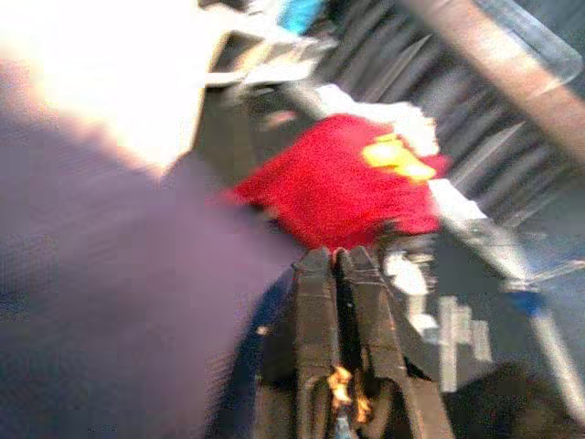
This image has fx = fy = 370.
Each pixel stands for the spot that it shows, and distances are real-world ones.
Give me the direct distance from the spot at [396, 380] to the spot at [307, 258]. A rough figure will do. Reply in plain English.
3 cm
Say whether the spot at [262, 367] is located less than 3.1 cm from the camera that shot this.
no
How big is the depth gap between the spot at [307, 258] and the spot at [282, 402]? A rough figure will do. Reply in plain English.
The gap is 2 cm.
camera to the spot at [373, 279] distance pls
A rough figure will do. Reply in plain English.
Roughly 8 cm from the viewpoint.
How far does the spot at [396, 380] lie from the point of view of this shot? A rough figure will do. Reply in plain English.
Roughly 6 cm.
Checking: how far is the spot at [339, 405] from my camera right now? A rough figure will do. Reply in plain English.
The depth is 6 cm.
